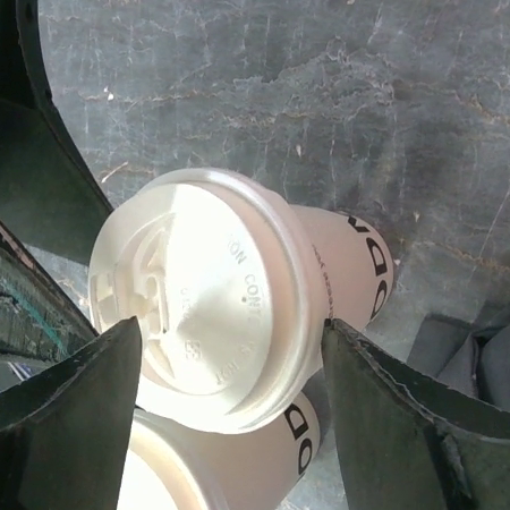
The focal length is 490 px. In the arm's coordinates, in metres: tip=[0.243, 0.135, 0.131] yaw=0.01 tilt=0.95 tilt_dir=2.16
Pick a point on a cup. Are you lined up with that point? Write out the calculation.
Cup: pixel (229, 265)
Where the gripper would land if lowered vertically: (230, 328)
Offset right in the image: about 0.001 m
Offset up in the image: about 0.019 m
Image right, in the arm's axes = (cos(yaw), sin(yaw)) = (cos(0.01), sin(0.01)) = (1.000, 0.010)
Image up, in the arm's axes = (-sin(yaw), cos(yaw)) = (-0.010, 1.000)
Move = offset right * image right + offset up * image up = 0.001 * (1.000, 0.010) + 0.019 * (-0.010, 1.000) = (0.001, 0.019) m
Target = tip + move = (0.243, 0.135) + (0.001, 0.019) = (0.244, 0.154) m
Distance to move = sqrt(0.001^2 + 0.019^2) = 0.019 m
Lined up (within 0.02 m)? 0.019 < 0.02, so yes
